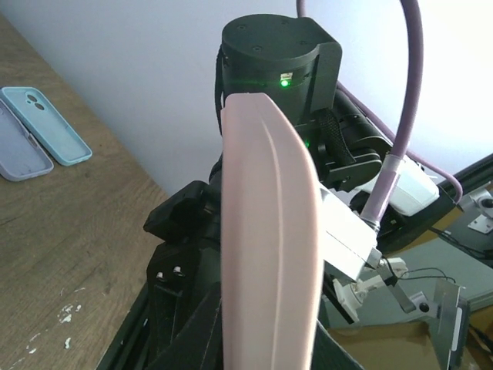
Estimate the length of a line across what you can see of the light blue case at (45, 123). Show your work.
True size ≈ 15.8 cm
Edge pixels: (14, 87), (79, 162)
Size in pixels = sqrt((79 - 14)^2 + (162 - 87)^2) = 99 px
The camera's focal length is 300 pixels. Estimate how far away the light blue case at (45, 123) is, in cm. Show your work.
Depth = focal length * true size / size in pixels = 300 * 15.8 / 99 = 47.9 cm
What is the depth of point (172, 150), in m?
0.727
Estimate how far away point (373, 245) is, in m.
0.128
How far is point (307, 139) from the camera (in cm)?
23.4
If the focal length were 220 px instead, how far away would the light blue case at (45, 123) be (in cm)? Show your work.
Depth = focal length * true size / size in pixels = 220 * 15.8 / 99 = 35.1 cm
